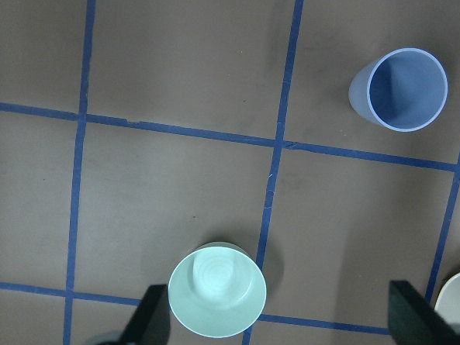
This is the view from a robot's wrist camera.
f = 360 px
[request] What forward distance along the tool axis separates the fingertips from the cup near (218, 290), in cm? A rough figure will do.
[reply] About 30 cm along the axis.
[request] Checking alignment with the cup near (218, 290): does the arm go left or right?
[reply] Left, as far as I can tell.
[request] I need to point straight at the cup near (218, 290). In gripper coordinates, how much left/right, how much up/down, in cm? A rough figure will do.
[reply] The gripper should go 6 cm left and 14 cm down.
